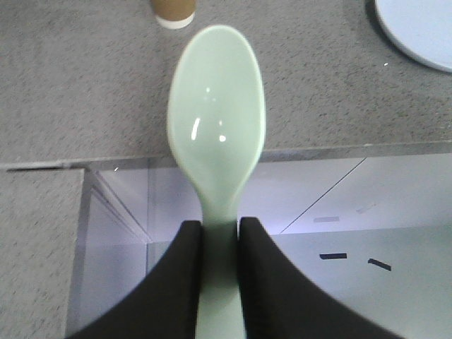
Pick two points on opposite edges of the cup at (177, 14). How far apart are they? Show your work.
Physical size ≈ 5.8 cm
Edges: (155, 14), (193, 14)
Size in pixels = 193 - 155 = 38 px
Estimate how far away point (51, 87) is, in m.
0.467
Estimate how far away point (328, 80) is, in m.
0.494
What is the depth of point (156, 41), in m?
0.515
